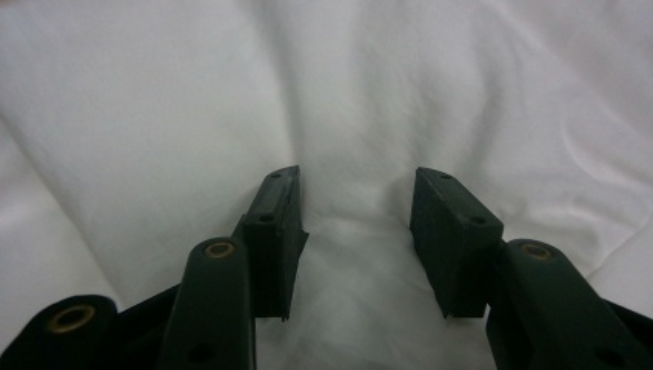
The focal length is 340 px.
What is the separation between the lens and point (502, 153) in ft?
0.421

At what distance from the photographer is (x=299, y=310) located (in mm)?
98

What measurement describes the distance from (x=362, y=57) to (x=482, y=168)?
7.4cm

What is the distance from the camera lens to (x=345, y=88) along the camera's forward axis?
14.6cm

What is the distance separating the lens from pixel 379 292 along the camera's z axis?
100 millimetres

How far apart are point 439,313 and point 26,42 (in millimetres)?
212

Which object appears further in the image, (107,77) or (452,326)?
(107,77)

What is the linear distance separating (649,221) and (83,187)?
0.214m

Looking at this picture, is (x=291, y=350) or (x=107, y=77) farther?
(x=107, y=77)

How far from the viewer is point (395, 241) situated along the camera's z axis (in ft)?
0.375

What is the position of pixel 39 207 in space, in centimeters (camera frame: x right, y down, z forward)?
(-10.9, 0.8, 12.6)

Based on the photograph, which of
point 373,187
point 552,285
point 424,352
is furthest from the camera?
point 373,187

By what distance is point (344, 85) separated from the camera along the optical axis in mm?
146

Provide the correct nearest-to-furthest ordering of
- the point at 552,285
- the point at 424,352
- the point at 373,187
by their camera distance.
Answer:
the point at 552,285 < the point at 424,352 < the point at 373,187

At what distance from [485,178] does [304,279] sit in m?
0.076

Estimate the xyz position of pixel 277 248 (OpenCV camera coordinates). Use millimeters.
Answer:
(-12, 15, 79)

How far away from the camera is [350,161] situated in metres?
0.130

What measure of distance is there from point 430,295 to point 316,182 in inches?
2.22

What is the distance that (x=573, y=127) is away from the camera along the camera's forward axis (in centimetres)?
14.6

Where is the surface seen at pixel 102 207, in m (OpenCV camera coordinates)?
(-0.080, 0.008, 0.118)

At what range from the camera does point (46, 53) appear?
0.513 feet

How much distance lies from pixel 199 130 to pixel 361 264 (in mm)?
86
